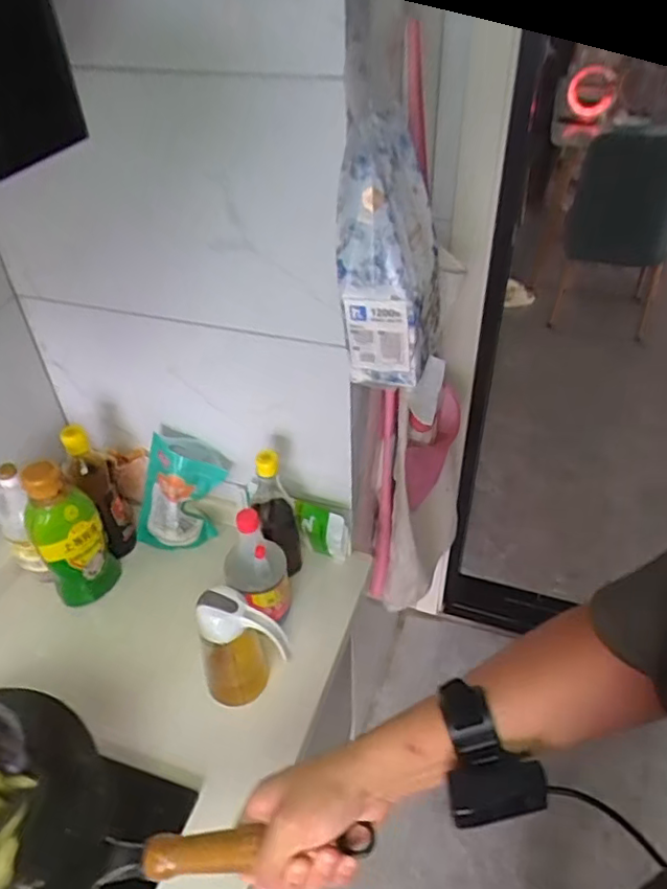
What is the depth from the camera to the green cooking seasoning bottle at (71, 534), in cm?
94.8
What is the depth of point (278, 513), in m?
0.92
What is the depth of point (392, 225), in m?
0.68
